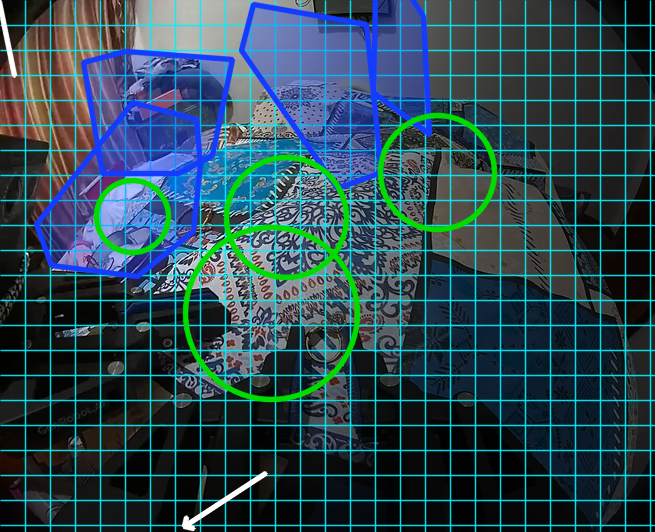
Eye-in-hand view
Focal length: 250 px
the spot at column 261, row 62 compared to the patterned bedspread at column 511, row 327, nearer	The patterned bedspread at column 511, row 327
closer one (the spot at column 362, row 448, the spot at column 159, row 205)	The spot at column 362, row 448
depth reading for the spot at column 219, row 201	0.289 metres
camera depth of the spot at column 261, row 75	1.222 metres
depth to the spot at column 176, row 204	0.287 metres
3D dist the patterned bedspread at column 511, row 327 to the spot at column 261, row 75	1.752 metres
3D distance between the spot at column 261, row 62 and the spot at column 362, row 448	1.766 metres
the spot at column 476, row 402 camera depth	0.060 metres
